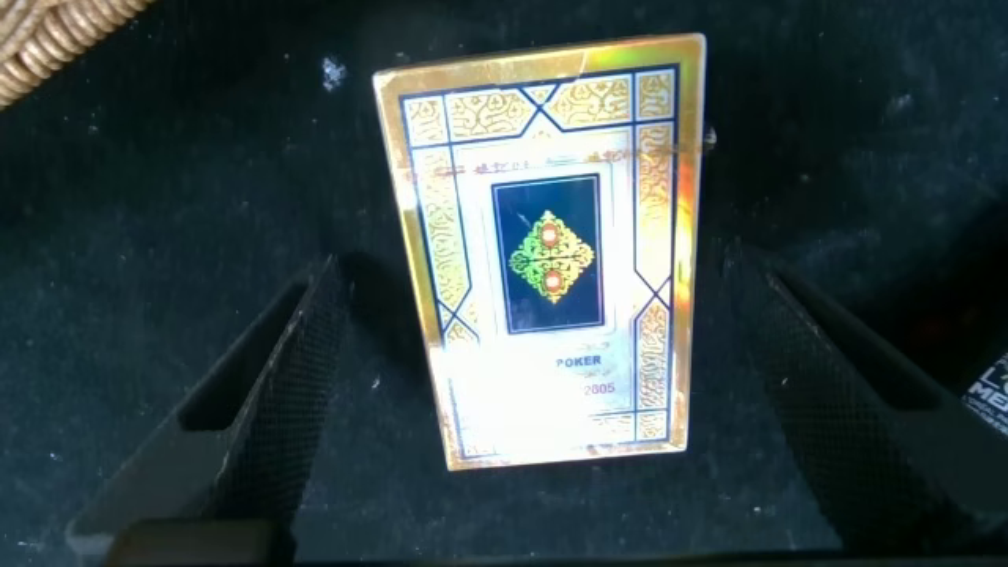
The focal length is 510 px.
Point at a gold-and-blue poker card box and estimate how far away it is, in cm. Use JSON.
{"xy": [544, 140], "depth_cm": 9.6}
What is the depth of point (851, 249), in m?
0.125
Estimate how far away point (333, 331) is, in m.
0.113
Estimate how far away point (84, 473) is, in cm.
15.3
